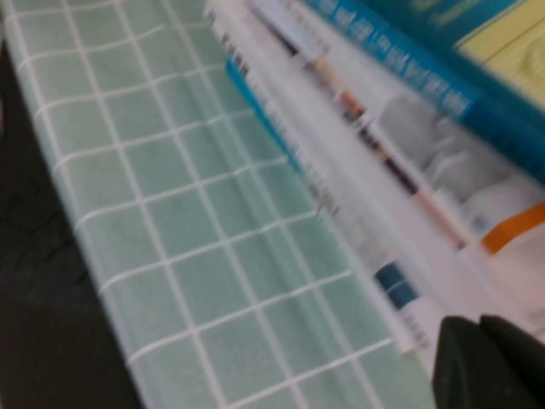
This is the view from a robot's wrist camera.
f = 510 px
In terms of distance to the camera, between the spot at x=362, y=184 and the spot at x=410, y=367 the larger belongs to the spot at x=410, y=367.
